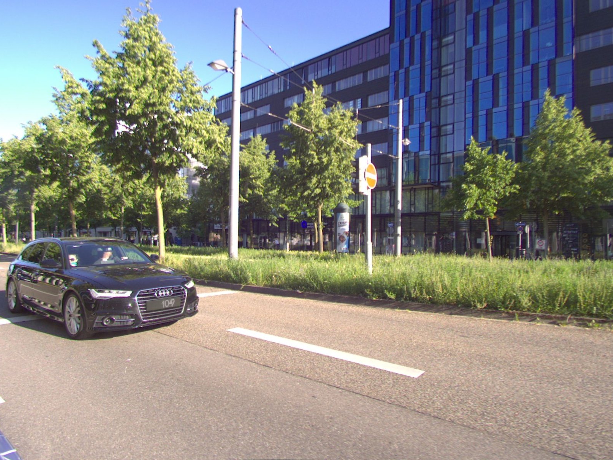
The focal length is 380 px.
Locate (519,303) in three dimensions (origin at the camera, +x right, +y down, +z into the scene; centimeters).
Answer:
(380, 127, 715)

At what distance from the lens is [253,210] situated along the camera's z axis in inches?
1741

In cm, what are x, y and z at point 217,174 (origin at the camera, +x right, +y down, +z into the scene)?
(-783, -476, 3306)

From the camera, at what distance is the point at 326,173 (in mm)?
23512

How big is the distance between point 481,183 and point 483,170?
0.62 m

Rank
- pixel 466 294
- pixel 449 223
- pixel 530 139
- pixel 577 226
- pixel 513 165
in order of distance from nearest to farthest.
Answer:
pixel 466 294
pixel 513 165
pixel 530 139
pixel 577 226
pixel 449 223

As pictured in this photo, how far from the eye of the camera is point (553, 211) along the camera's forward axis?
2839cm

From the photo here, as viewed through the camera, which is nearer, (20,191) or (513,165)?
(513,165)

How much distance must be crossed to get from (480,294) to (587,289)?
5.26ft

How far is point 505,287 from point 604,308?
1.42 meters

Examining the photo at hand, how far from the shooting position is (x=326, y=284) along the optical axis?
903 cm

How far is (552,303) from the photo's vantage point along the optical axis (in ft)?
23.1

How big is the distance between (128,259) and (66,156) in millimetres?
17377

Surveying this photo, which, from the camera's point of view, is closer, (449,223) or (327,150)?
(327,150)

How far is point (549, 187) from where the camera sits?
24.8 m

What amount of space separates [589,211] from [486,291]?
75.3 feet

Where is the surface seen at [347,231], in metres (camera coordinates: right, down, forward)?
(3.63, 0.16, 34.56)

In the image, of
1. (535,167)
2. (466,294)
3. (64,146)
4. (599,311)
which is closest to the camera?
(599,311)

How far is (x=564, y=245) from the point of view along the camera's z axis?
4205cm

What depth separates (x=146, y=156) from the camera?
16.4m

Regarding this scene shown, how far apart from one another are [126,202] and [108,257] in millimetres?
40677

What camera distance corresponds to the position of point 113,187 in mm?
43511

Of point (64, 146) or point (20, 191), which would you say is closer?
point (64, 146)
